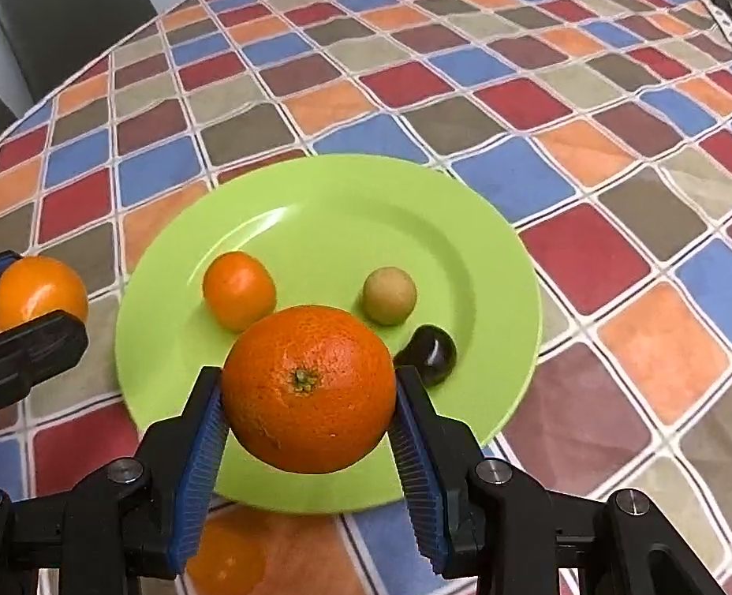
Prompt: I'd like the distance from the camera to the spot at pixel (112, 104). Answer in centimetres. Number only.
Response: 43

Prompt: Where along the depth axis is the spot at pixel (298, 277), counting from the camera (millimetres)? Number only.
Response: 270

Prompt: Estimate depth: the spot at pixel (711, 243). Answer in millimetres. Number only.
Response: 271

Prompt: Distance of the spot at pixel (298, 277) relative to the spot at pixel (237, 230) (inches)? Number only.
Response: 2

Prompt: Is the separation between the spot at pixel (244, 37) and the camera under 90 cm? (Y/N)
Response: Y.

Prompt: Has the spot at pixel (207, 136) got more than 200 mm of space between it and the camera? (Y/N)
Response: Y.

